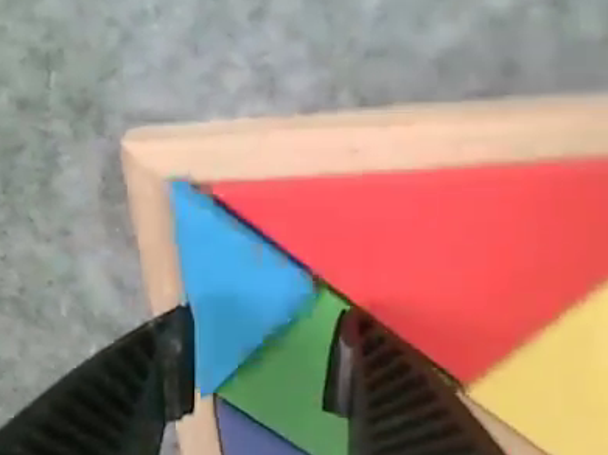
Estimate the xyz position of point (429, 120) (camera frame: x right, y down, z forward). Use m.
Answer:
(0.022, -0.019, 0.129)

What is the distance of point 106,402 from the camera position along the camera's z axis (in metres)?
0.099

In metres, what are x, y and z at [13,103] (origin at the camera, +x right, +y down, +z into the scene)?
(-0.054, -0.023, 0.128)

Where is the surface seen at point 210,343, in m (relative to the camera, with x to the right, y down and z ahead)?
(-0.019, 0.024, 0.144)

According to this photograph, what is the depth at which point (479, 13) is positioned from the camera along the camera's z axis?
0.414 feet

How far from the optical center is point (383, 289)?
0.468ft

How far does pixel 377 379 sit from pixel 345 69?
55 mm

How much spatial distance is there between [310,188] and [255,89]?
0.069 feet

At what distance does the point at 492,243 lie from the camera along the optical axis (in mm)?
139

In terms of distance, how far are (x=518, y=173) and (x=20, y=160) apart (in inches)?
3.70

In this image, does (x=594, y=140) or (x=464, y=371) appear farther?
(x=464, y=371)

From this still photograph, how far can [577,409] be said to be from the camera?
162mm

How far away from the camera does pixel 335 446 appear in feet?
0.537

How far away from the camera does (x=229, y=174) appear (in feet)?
0.426

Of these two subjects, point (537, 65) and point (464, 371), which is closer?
point (537, 65)

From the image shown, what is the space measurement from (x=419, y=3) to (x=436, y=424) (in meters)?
0.070

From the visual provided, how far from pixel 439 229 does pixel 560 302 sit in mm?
31

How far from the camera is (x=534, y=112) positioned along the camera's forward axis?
12.9 centimetres

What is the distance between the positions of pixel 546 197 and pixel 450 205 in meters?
0.017

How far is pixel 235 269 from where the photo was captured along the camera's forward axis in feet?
0.446

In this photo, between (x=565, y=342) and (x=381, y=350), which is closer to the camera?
(x=381, y=350)
